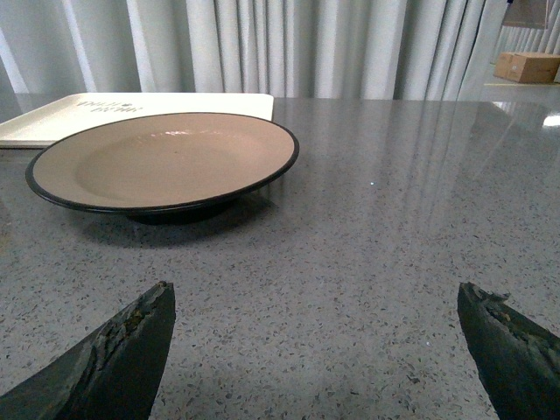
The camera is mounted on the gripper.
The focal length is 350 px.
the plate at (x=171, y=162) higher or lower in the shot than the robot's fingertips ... higher
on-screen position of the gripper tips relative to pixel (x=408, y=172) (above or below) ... below
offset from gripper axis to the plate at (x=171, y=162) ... left by 0.119 meters / down by 0.062 meters
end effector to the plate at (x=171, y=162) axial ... 0.257 meters
